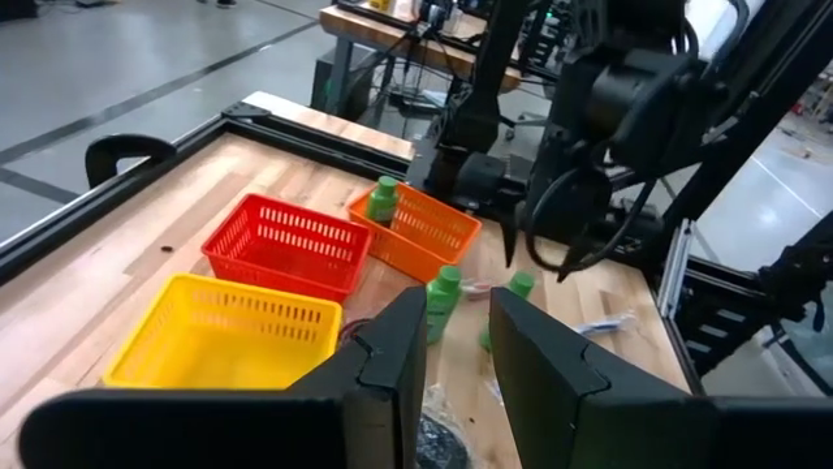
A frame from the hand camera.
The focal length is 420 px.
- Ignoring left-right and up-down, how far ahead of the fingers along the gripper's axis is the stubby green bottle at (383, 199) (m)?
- Around 0.398 metres.
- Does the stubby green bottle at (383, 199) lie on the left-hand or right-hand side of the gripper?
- Left.
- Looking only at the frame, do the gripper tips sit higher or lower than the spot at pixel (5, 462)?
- Higher.
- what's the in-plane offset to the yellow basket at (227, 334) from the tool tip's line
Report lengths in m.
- Left: 0.192 metres, down: 0.163 metres.
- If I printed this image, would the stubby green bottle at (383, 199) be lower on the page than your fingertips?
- No.
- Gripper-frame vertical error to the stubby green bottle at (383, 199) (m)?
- Down: 0.074 metres.
